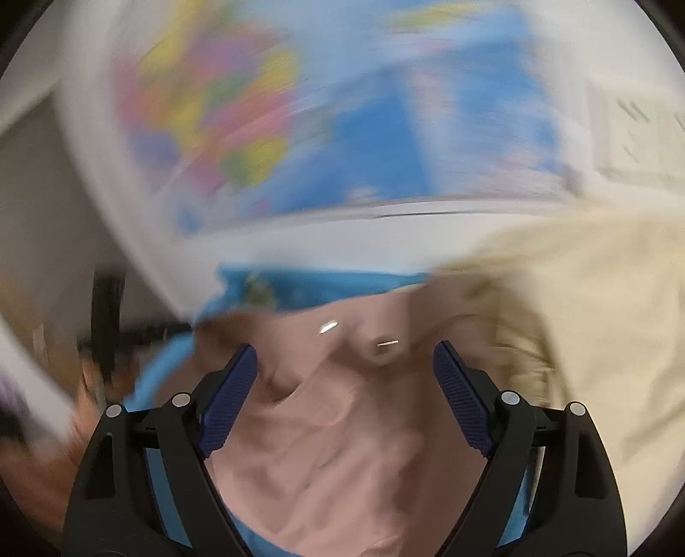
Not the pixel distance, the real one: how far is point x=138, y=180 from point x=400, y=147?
757 mm
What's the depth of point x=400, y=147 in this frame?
235 mm
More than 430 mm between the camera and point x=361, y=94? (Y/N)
N
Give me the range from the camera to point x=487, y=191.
221 mm
